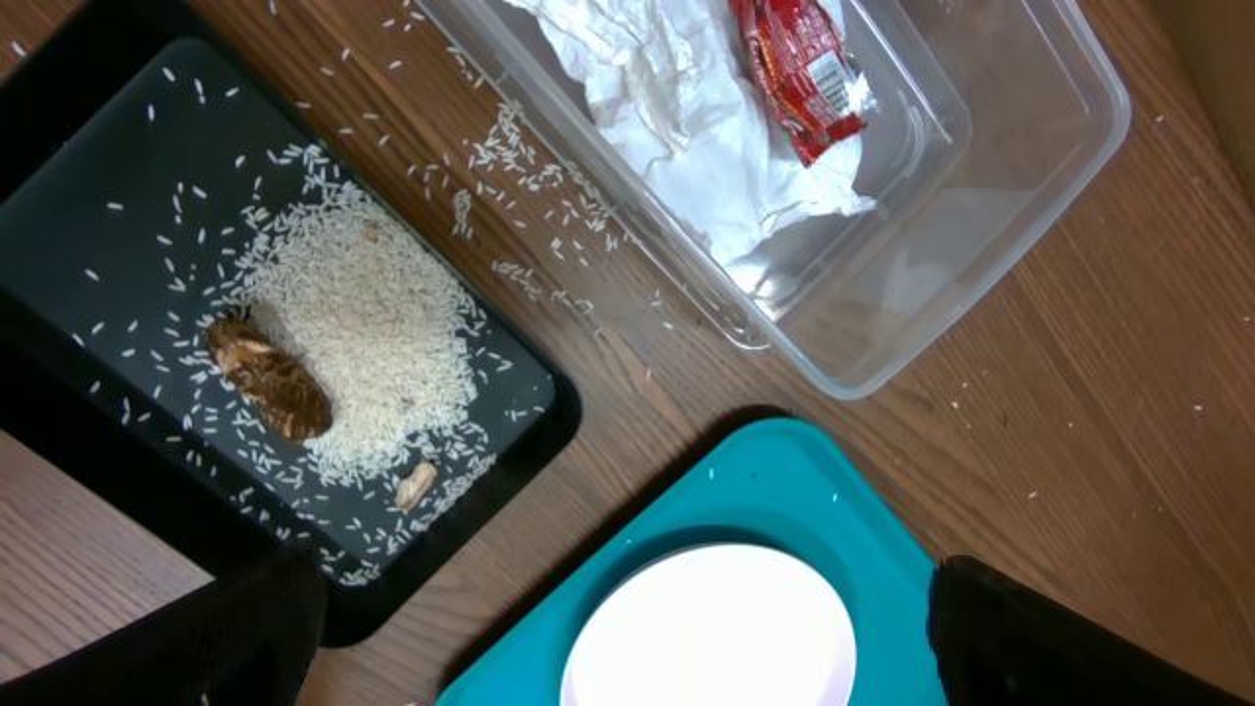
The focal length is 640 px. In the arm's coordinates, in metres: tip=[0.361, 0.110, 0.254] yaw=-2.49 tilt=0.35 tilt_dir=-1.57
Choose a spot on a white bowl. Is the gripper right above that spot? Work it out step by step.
White bowl: pixel (720, 630)
Spot straight below the gripper: (528, 337)
Error right in the image ≈ 0.112 m
Error up in the image ≈ -0.186 m
Image right, in the arm's axes = (cos(yaw), sin(yaw)) = (cos(-2.49), sin(-2.49)) = (-0.795, -0.606)
Image up, in the arm's axes = (-sin(yaw), cos(yaw)) = (0.606, -0.795)
Move = error right × image right + error up × image up = 0.112 × (-0.795, -0.606) + (-0.186) × (0.606, -0.795) = (-0.202, 0.080) m
Target = tip + move = (0.361, 0.110) + (-0.202, 0.080) = (0.159, 0.190) m
Distance to move = √((-0.202)² + 0.080²) = 0.217 m
Lined up (within 0.02 m)? 0.217 ≥ 0.02, so no
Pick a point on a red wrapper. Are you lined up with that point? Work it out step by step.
Red wrapper: pixel (795, 46)
Spot straight below the gripper: (528, 337)
Error right in the image ≈ 0.130 m
Error up in the image ≈ 0.146 m
Image right, in the arm's axes = (cos(yaw), sin(yaw)) = (cos(-2.49), sin(-2.49)) = (-0.795, -0.606)
Image up, in the arm's axes = (-sin(yaw), cos(yaw)) = (0.606, -0.795)
Move = error right × image right + error up × image up = 0.130 × (-0.795, -0.606) + 0.146 × (0.606, -0.795) = (-0.015, -0.195) m
Target = tip + move = (0.361, 0.110) + (-0.015, -0.195) = (0.346, -0.085) m
Distance to move = √((-0.015)² + (-0.195)²) = 0.196 m
Lined up (within 0.02 m)? 0.196 ≥ 0.02, so no
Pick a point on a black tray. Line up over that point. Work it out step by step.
Black tray: pixel (99, 155)
Spot straight below the gripper: (528, 337)
Error right in the image ≈ -0.189 m
Error up in the image ≈ 0.087 m
Image right, in the arm's axes = (cos(yaw), sin(yaw)) = (cos(-2.49), sin(-2.49)) = (-0.795, -0.606)
Image up, in the arm's axes = (-sin(yaw), cos(yaw)) = (0.606, -0.795)
Move = error right × image right + error up × image up = -0.189 × (-0.795, -0.606) + 0.087 × (0.606, -0.795) = (0.203, 0.045) m
Target = tip + move = (0.361, 0.110) + (0.203, 0.045) = (0.564, 0.155) m
Distance to move = √(0.203² + 0.045²) = 0.208 m
Lined up already (within 0.02 m)? 0.208 ≥ 0.02, so no
